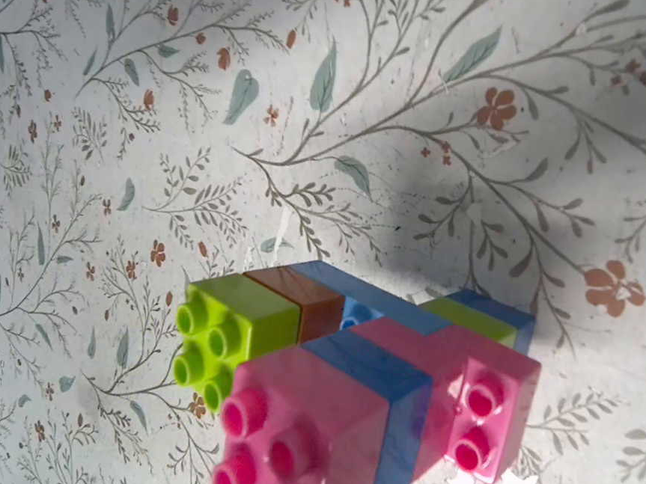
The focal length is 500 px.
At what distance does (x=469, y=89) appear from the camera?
195 millimetres

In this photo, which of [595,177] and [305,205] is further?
[305,205]

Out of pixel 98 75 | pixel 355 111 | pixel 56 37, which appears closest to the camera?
pixel 355 111

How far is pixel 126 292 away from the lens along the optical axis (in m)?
0.38

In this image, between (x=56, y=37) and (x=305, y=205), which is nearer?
(x=305, y=205)

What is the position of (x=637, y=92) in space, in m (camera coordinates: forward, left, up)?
(0.154, -0.105, 0.047)

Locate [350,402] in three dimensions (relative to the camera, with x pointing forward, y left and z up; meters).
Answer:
(0.114, -0.007, -0.034)

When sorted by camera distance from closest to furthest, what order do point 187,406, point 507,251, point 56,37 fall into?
point 507,251 < point 187,406 < point 56,37

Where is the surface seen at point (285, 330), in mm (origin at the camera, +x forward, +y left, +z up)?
(161, 11, -26)

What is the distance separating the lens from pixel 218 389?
6.23 inches

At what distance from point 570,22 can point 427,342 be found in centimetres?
11.7

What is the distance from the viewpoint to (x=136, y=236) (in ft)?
1.20

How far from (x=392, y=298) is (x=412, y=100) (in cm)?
8.6

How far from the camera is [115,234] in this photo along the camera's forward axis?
0.38 metres

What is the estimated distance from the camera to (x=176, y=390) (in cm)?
34.7

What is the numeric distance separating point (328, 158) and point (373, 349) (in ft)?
0.42

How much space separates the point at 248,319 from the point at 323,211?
108mm

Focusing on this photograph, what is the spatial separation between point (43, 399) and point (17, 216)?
0.500 ft

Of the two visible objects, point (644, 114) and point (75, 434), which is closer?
point (644, 114)

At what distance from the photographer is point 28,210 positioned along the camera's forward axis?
476 millimetres

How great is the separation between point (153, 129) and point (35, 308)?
0.23 metres

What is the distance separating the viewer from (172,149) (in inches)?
13.04

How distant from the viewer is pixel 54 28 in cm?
42.1
